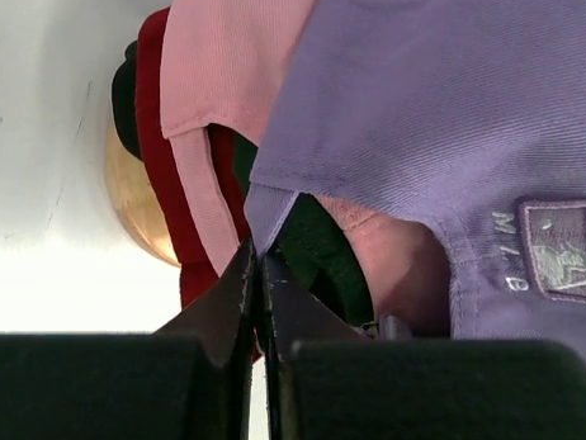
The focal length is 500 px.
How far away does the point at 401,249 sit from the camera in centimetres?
15.2

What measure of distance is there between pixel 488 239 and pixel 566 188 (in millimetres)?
23

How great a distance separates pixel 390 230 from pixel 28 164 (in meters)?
0.233

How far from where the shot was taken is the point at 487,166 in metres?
0.132

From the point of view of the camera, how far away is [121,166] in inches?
12.38

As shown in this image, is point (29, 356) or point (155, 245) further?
point (155, 245)

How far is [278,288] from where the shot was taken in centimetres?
10.4

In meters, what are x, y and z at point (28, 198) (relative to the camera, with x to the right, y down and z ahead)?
(-0.159, -0.013, 0.287)

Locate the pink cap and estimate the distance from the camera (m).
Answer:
(235, 36), 0.165 m

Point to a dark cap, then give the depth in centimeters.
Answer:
(329,251), 15.5 centimeters

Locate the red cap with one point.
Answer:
[159, 137]

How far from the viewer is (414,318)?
0.516 ft

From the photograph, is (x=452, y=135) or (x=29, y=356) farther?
(x=452, y=135)

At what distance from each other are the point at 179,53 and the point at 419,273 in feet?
0.368

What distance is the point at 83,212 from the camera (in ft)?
1.007

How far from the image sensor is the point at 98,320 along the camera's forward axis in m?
0.320

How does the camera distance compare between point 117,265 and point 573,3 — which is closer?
point 573,3

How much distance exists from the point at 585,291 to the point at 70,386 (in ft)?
0.472

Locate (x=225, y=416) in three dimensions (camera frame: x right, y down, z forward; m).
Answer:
(-0.007, 0.021, 0.055)

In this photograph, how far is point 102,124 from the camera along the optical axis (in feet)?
1.015
